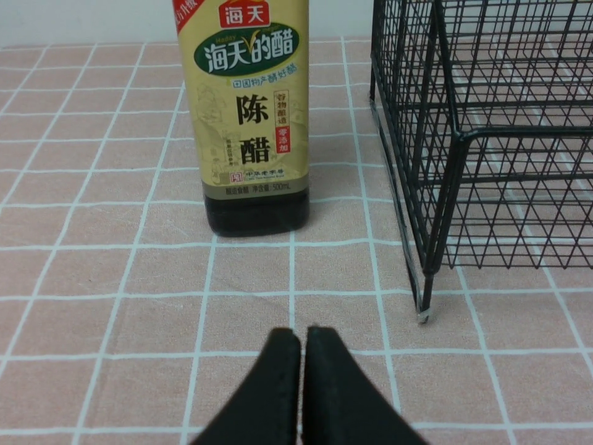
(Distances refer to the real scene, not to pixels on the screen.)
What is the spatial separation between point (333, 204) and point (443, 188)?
142 mm

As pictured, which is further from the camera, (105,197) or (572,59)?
(572,59)

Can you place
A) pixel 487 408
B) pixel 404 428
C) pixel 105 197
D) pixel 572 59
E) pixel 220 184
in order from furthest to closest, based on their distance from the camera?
pixel 572 59
pixel 105 197
pixel 220 184
pixel 487 408
pixel 404 428

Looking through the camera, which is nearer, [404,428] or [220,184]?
[404,428]

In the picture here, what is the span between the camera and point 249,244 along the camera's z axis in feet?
1.145

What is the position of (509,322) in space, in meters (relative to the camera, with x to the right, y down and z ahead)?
(0.114, 0.054, 0.301)

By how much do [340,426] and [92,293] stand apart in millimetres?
272

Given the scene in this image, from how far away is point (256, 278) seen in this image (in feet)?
1.073

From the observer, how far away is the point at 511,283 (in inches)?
12.66

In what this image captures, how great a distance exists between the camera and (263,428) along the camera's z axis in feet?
0.251

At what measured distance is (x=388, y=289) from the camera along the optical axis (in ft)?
1.048

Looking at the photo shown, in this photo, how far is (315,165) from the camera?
412 millimetres

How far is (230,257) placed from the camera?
1.118 ft

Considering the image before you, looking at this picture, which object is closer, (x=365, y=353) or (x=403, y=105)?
(x=365, y=353)

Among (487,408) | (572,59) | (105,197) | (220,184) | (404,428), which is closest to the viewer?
(404,428)

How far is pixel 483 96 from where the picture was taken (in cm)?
47.9

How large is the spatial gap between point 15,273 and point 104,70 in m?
0.264

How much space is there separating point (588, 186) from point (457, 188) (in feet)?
0.653

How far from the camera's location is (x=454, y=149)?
0.220 meters

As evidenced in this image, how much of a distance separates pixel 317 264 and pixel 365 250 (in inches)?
1.28

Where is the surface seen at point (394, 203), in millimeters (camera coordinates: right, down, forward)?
(66, -13, 377)

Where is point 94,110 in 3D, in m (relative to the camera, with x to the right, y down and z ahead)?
(-0.172, -0.095, 0.475)

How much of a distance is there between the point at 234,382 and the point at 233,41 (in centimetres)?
16.6
